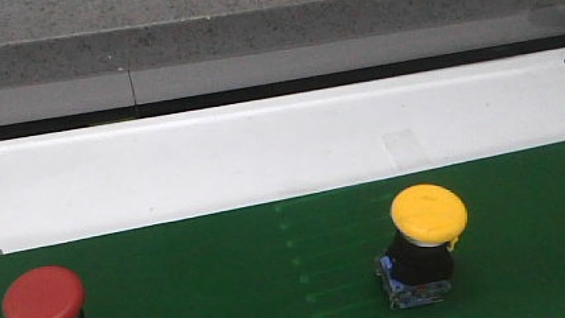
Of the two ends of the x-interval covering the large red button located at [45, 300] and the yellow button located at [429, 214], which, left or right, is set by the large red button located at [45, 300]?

left

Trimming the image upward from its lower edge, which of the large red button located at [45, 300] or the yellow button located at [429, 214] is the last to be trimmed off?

the yellow button

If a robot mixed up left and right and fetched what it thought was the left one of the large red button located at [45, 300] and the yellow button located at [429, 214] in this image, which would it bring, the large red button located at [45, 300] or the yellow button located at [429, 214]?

the yellow button

